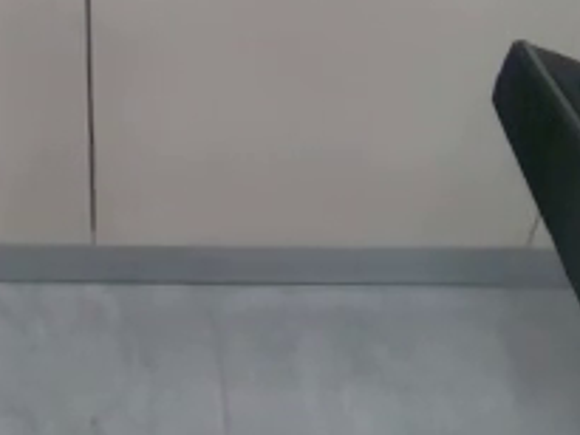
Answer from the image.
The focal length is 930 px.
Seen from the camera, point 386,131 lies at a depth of 82.9 centimetres.
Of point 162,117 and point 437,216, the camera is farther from point 437,216.
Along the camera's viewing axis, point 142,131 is 79.1 centimetres out.
